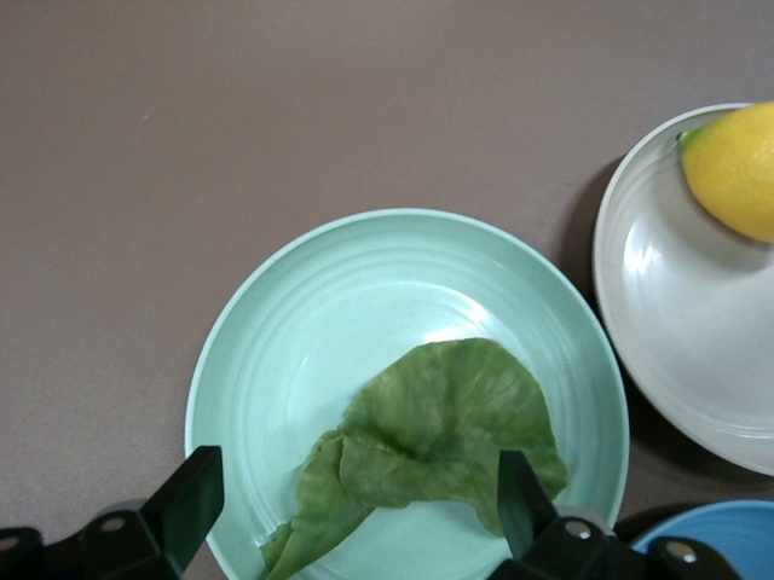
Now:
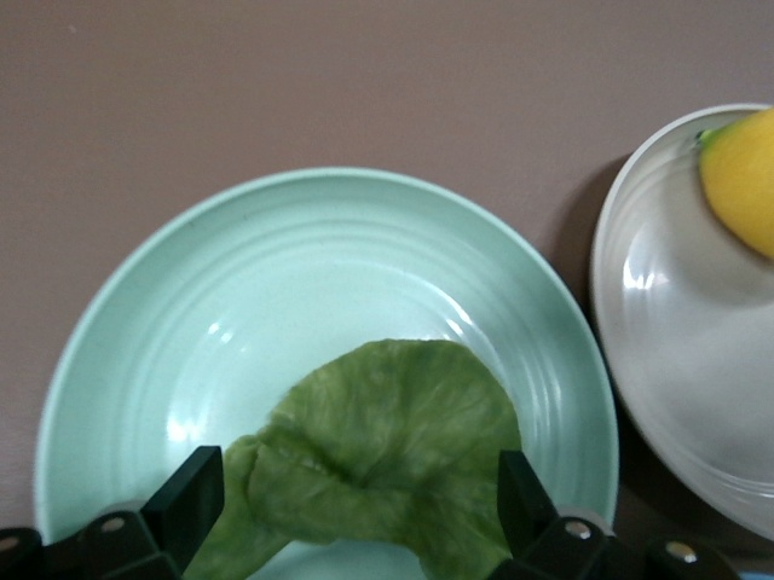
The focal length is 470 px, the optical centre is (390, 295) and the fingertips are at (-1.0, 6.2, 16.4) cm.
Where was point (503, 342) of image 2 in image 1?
[526, 334]
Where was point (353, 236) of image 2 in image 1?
[394, 261]
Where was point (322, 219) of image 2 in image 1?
[367, 250]
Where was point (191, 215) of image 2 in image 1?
[268, 265]
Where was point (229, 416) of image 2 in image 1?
[315, 416]
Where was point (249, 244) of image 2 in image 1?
[312, 278]
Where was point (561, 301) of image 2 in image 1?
[570, 297]
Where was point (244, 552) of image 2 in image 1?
[341, 519]
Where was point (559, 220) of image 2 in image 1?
[563, 223]
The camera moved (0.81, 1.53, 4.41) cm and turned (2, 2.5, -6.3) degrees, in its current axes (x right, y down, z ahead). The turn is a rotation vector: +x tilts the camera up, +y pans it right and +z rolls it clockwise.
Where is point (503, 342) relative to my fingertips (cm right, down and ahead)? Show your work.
Same point in image 1: (526, 334)
Lens distortion: small
With the camera's turn undone = (526, 334) rotated by (-2, -2.5, 6.3) degrees = (499, 363)
Disparity in y = 363 - 342 = 21 px
Pixels from centre = 363 - 295 = 68 px
Depth = (focal length * move down - pixels from centre * move ahead) / disparity = (470 * 1.53 - 68 * 4.41) / 21 = (719.1 - 299.88) / 21 = 419.22 / 21 = 20.0 cm
Right of the camera = (x - centre x) * depth / focal length = (503 - 390) * 20.0 / 470 = 4.8 cm
Down from the camera = (y - centre y) * depth / focal length = (342 - 295) * 20.0 / 470 = 2.0 cm
From the fingertips = (right, down, depth) - fingertips = (4.8, 2.0, 20.0) - (-1.0, 6.2, 16.4) = (5.8, -4.2, 3.6) cm
Is that point where the fingertips would close? no
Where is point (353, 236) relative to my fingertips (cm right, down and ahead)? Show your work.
Same point in image 1: (394, 261)
Lens distortion: small
With the camera's turn undone = (394, 261) rotated by (-2, -2.5, 6.3) degrees = (376, 277)
Disparity in y = 277 - 236 = 41 px
Pixels from centre = 277 - 295 = -18 px
Depth = (focal length * move down - pixels from centre * move ahead) / disparity = (470 * 1.53 - (-18) * 4.41) / 41 = (719.1 - (-79.38)) / 41 = 798.48 / 41 = 19.5 cm
Right of the camera = (x - centre x) * depth / focal length = (353 - 390) * 19.5 / 470 = -1.5 cm
Down from the camera = (y - centre y) * depth / focal length = (236 - 295) * 19.5 / 470 = -2.4 cm
From the fingertips = (right, down, depth) - fingertips = (-1.5, -2.4, 19.5) - (-1.0, 6.2, 16.4) = (-0.5, -8.6, 3.1) cm
Is that point where the fingertips would close? no
